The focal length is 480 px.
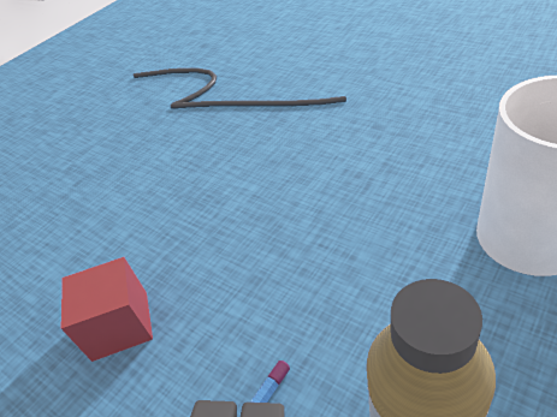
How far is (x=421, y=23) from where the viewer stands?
0.586 metres

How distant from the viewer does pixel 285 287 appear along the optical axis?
0.338m

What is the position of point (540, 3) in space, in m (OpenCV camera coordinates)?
(0.314, -0.246, 0.573)

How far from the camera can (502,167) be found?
0.279 metres

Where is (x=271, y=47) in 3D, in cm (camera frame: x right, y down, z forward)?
(-0.9, -20.2, 60.6)

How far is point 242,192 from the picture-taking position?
41.8 centimetres

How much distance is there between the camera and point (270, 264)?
355mm

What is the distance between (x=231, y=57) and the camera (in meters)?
0.605

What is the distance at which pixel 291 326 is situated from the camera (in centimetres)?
31.5

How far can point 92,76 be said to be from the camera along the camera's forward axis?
2.073ft
